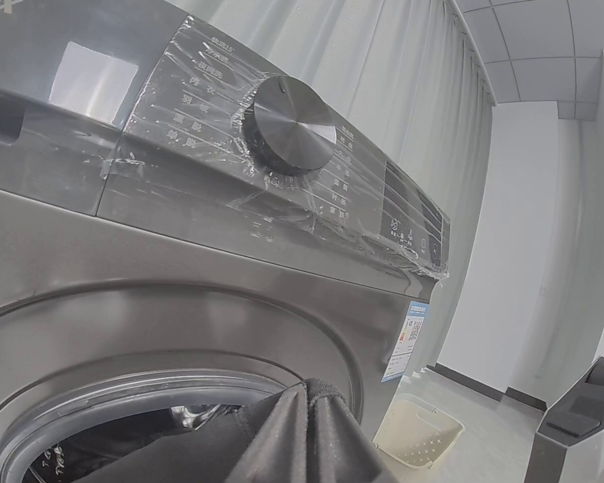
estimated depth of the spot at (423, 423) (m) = 0.7
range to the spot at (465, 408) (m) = 1.4
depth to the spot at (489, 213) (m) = 2.1
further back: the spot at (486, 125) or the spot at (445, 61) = spot at (486, 125)
